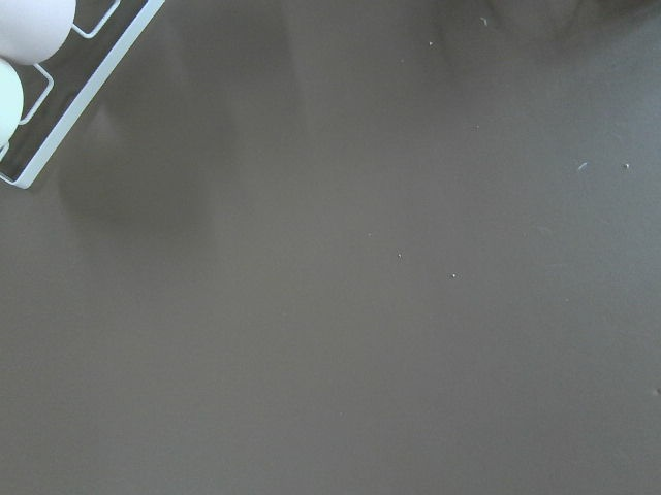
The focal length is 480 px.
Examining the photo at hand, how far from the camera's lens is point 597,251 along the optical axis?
0.349 m

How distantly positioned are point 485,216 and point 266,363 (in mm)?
195

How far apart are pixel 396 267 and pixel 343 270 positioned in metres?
0.039

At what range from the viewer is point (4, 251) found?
372 mm

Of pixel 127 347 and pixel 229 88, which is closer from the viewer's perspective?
pixel 127 347

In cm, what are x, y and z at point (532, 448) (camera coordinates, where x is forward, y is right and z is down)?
(33.4, 14.0, 13.8)

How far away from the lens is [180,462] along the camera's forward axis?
345 mm

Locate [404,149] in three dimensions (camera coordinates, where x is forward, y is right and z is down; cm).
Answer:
(36.7, 5.6, -7.7)

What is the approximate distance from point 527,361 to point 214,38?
0.345 metres

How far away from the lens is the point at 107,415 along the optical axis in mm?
351

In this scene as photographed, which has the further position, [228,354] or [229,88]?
[229,88]

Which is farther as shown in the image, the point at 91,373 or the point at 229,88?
the point at 229,88

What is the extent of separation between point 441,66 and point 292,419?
28.9 centimetres

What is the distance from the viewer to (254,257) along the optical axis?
36.2 cm

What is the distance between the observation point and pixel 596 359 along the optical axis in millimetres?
340

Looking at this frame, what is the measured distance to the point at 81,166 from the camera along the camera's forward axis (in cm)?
37.8

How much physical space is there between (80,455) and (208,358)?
11.6 cm

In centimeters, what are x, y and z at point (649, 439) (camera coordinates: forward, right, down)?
(33.1, 22.1, 13.2)

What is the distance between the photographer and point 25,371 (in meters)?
0.359

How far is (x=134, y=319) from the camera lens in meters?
0.360

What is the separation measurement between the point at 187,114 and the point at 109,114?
6.3cm
